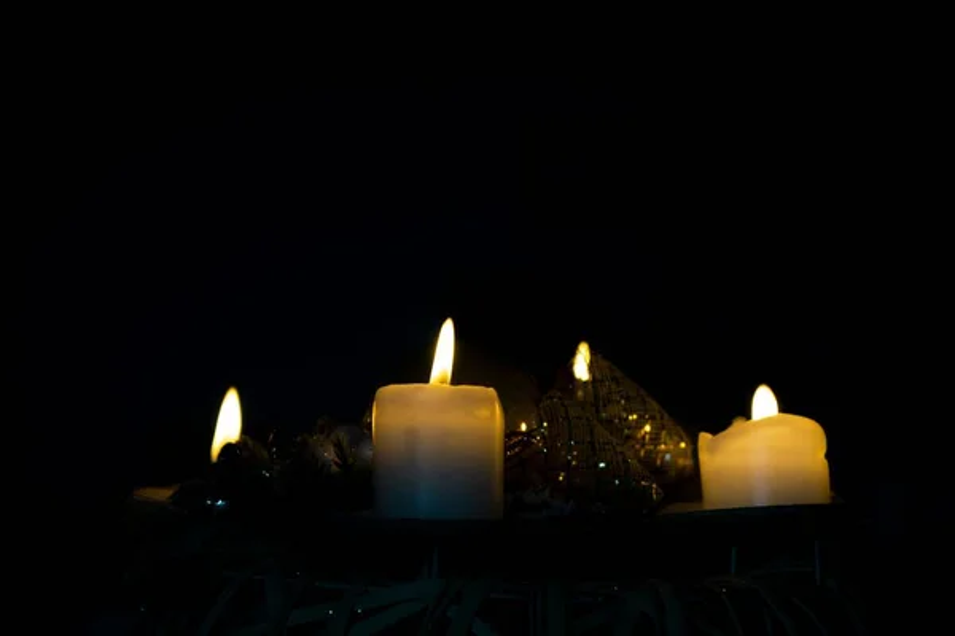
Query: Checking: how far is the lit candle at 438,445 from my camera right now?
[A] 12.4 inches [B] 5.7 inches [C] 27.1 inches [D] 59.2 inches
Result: C
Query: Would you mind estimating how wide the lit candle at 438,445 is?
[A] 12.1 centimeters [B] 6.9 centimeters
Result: B
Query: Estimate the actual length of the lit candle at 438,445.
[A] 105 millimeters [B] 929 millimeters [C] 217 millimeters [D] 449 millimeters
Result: A
